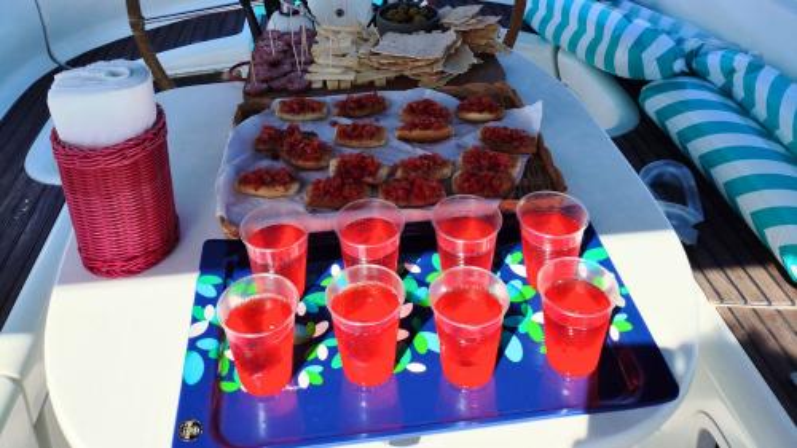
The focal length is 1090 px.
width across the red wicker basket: 13 cm
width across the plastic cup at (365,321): 6 cm
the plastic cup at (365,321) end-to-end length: 11 cm
